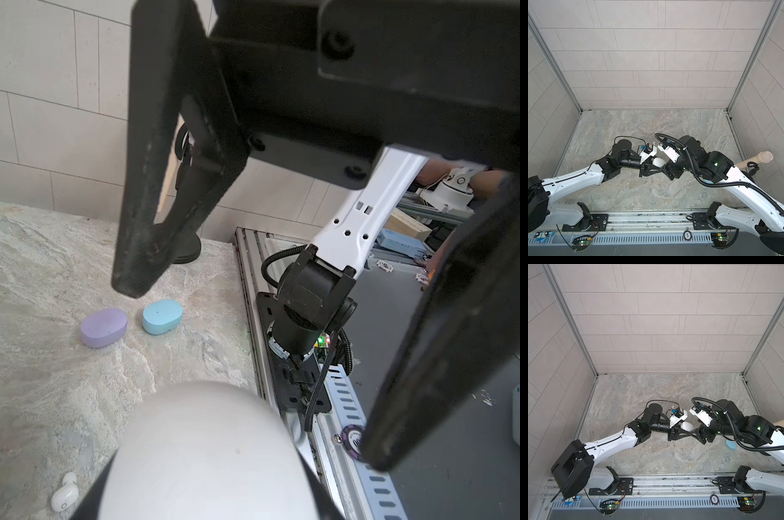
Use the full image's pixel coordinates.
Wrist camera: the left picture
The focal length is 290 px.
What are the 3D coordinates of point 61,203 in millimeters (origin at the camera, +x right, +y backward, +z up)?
(-439, -580, 117)

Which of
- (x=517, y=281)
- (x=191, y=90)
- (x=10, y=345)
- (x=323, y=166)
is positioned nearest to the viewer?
(x=517, y=281)

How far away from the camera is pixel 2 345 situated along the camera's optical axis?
292 millimetres

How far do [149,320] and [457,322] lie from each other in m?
0.37

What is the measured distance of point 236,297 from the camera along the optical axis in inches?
19.95

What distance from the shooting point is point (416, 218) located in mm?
1188

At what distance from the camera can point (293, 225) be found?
72.4cm

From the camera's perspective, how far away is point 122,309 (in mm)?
367

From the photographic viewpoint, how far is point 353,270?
35.7 centimetres

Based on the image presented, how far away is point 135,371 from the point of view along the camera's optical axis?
1.093 ft

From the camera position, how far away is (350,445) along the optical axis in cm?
36.0

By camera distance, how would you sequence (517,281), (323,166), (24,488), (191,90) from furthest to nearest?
(24,488) > (323,166) > (191,90) > (517,281)

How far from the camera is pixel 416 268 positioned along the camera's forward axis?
81.3cm

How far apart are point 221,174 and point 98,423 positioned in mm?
294

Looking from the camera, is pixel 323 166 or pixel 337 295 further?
pixel 337 295

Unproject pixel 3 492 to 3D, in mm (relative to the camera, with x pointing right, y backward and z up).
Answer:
(-221, -205, -189)

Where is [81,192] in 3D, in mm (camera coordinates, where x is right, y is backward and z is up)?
(-389, -576, 137)

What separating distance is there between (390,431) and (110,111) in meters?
0.61

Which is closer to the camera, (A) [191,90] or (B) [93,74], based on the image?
(A) [191,90]

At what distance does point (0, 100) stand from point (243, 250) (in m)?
0.52

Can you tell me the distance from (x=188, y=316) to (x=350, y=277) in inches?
9.20

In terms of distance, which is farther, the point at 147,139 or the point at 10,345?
the point at 10,345

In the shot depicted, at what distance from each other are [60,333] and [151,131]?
364 millimetres
